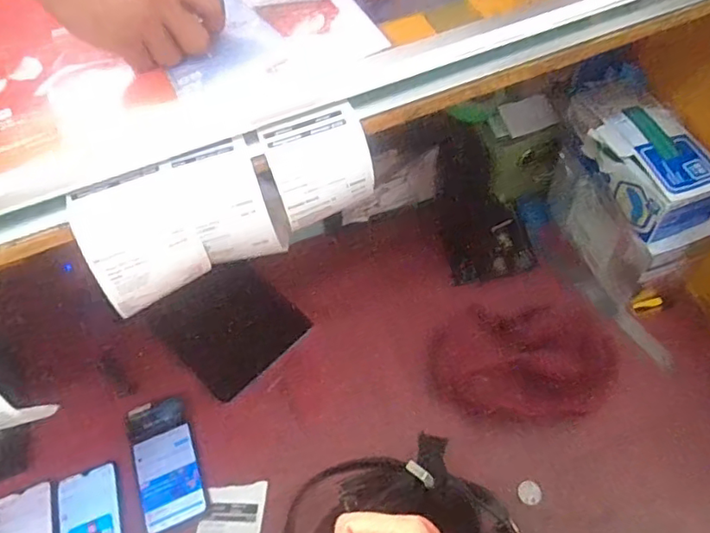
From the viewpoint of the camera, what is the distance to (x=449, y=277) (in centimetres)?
81.9

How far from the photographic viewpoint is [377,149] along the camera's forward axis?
88.7 centimetres

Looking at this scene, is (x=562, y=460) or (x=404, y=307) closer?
(x=562, y=460)

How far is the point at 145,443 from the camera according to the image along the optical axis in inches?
30.61

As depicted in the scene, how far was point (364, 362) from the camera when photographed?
0.813 metres

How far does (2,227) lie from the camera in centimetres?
43.4

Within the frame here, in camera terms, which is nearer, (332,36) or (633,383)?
(332,36)

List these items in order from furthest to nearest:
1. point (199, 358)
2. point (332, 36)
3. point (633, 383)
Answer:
point (199, 358)
point (633, 383)
point (332, 36)

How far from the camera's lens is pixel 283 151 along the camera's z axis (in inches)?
17.51

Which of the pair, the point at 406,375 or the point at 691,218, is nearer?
the point at 691,218

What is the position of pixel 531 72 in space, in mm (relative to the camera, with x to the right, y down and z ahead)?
(156, -170, 480)

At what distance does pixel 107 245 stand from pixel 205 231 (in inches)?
2.70

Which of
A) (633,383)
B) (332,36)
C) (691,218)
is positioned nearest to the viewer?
(332,36)

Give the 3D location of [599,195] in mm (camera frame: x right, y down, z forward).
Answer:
(337, -97, 747)

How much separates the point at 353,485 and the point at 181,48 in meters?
0.498

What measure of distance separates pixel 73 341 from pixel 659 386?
783mm

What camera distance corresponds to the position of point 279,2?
55.0cm

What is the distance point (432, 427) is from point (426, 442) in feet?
0.587

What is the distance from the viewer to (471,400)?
743mm

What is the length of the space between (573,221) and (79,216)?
66.6 cm

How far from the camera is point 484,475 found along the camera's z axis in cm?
71.0

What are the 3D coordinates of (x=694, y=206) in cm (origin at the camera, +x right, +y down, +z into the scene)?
(41.5, -7.3, 65.5)

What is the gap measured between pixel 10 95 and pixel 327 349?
1.607 feet
